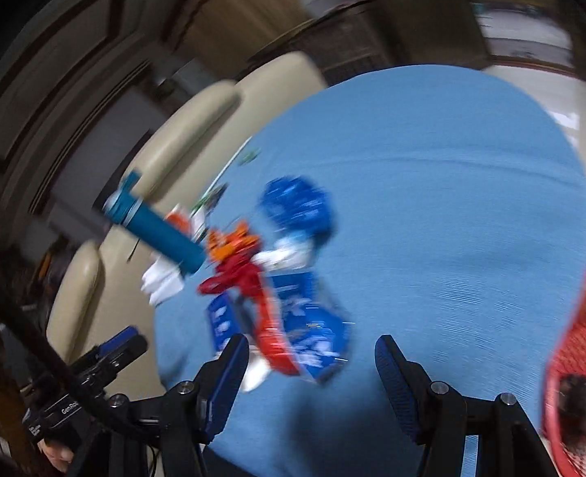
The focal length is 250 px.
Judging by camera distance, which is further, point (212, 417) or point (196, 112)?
point (196, 112)

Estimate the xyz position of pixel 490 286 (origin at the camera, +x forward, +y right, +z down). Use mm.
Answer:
(144, 150, 31)

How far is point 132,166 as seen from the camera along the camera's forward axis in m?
0.643

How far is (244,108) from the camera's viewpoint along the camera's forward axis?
776 millimetres

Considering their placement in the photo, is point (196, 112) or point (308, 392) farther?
point (196, 112)

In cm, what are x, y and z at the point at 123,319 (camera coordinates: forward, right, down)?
(65.8, -56.7, 24.2)

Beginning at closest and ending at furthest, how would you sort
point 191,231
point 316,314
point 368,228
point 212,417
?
point 212,417 → point 316,314 → point 368,228 → point 191,231

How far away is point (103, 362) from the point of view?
142 mm

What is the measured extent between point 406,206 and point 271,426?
0.256 m

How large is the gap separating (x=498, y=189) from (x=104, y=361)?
389 millimetres

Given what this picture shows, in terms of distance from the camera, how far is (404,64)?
149.3 cm

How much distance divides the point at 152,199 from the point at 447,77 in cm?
82.9

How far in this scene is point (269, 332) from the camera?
0.187 meters

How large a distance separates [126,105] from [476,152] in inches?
191.13

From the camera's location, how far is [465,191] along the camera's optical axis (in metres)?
0.205

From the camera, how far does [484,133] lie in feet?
0.754

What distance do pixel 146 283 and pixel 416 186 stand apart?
54.8 cm

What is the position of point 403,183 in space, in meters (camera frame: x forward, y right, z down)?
(0.263, 0.124, -0.066)

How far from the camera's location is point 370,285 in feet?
0.700

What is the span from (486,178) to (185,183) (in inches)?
30.08

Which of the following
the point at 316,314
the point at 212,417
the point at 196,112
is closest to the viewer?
the point at 212,417

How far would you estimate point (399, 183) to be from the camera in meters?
0.267

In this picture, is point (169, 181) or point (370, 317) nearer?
point (370, 317)
